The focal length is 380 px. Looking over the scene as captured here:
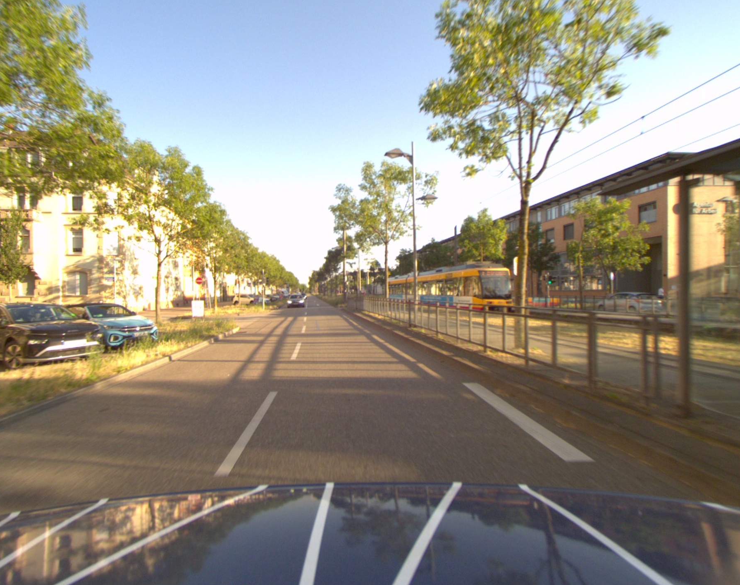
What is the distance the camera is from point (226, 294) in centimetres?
7221

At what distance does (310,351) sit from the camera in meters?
10.6

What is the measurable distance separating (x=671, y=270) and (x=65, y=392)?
153 ft

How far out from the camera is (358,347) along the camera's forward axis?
10996mm

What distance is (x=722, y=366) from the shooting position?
341 inches

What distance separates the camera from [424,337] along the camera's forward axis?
11.3 metres

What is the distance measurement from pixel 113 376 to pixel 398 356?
6293mm

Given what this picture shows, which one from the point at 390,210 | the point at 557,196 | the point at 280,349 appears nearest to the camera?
the point at 280,349

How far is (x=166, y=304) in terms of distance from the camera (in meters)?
40.6

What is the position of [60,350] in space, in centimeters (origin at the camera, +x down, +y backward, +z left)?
(135, -803, 726)

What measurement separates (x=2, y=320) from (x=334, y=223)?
1446cm

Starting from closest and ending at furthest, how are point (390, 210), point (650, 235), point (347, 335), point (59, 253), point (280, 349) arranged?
point (280, 349) → point (347, 335) → point (390, 210) → point (59, 253) → point (650, 235)

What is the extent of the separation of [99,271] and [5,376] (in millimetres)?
27019

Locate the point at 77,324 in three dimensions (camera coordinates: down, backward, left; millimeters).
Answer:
(853, -9261, 7853)

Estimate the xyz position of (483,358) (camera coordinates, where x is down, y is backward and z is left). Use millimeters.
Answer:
(1323, -7817, -2193)

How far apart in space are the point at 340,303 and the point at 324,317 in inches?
603

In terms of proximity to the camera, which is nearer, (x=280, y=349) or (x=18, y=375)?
(x=18, y=375)

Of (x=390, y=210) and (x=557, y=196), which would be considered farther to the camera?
(x=557, y=196)

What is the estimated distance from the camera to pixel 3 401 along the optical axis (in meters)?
5.10

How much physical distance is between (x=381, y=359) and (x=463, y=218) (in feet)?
94.6

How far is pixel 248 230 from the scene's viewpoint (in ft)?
140

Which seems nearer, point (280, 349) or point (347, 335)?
point (280, 349)

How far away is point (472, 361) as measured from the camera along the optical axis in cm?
791
